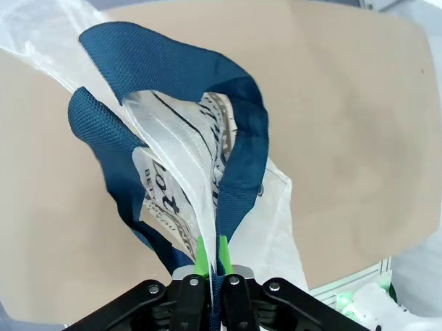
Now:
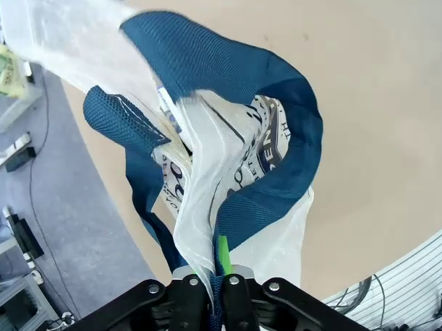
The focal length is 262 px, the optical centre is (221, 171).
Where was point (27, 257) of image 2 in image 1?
out of view
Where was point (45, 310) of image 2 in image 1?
out of view
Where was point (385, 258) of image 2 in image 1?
hidden
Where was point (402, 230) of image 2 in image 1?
hidden
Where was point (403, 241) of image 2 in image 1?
hidden
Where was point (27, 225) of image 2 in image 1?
out of view
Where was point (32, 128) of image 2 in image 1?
out of view
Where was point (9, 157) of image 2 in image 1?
out of view
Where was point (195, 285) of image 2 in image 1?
on the gripper
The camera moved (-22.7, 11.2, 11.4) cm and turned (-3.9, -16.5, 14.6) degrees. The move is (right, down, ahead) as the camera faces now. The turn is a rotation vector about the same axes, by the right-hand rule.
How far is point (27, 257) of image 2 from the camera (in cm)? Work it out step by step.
Same point in image 1: out of view, so can't triangulate
Depth by eye: about 138.5 cm
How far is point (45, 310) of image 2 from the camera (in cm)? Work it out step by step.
Same point in image 1: out of view, so can't triangulate
Depth by eye: about 132.7 cm
